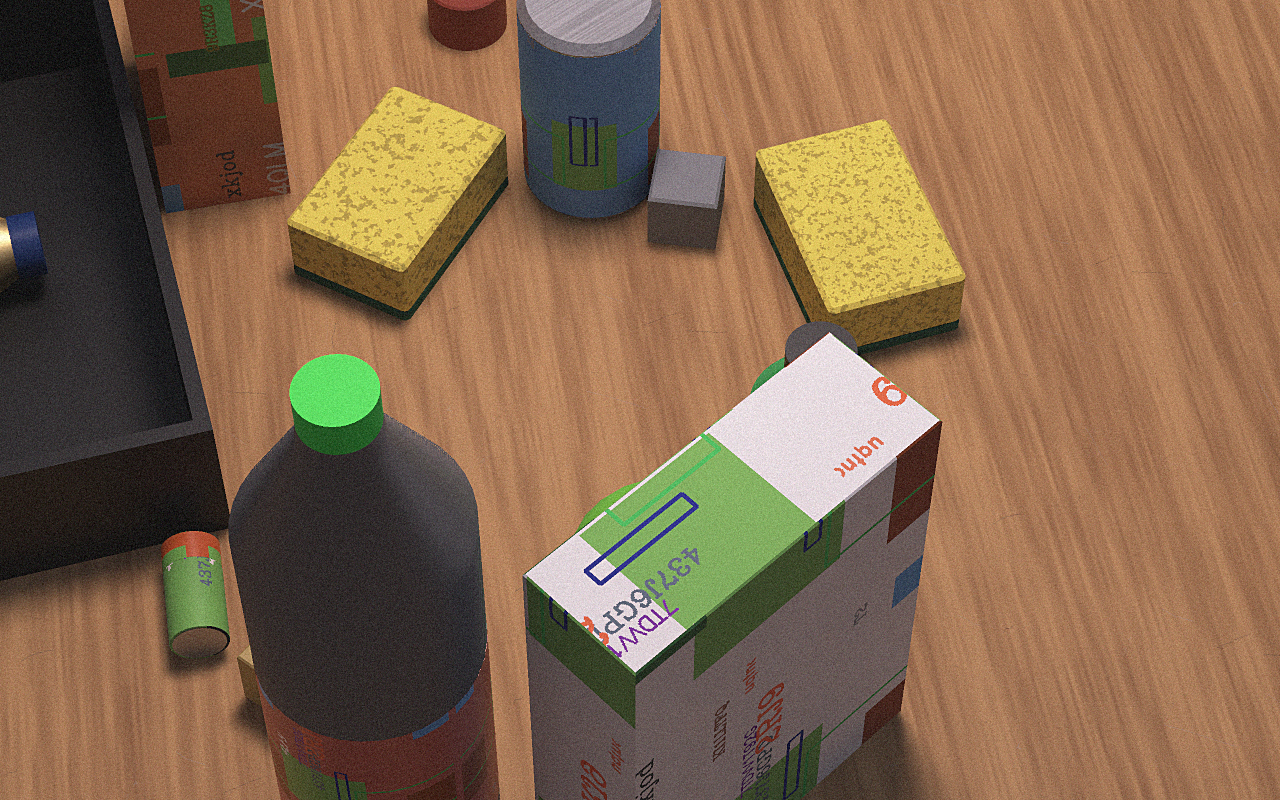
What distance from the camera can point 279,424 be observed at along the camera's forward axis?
4.406 ft

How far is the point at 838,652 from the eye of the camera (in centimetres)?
115.2

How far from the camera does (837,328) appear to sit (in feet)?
3.988

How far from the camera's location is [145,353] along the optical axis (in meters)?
1.363

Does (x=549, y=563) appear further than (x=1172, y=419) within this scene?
No

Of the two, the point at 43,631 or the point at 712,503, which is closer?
the point at 712,503

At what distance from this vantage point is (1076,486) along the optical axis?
132.3 cm

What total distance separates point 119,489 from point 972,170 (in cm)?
45.0

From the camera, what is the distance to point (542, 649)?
1.071m

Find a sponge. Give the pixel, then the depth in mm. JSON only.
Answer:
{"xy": [858, 236], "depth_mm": 1357}

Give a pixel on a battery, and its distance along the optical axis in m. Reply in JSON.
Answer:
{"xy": [194, 595], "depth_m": 1.257}

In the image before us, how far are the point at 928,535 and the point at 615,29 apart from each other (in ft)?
0.879

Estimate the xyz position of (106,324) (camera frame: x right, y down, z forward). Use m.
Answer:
(-0.250, -0.035, 1.373)

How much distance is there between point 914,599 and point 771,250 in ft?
0.904

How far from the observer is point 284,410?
1347 mm

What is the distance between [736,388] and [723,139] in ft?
0.502

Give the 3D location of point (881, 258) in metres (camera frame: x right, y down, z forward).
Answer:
(0.111, -0.065, 1.350)

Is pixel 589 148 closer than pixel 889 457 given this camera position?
No

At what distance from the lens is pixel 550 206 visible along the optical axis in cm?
141.3
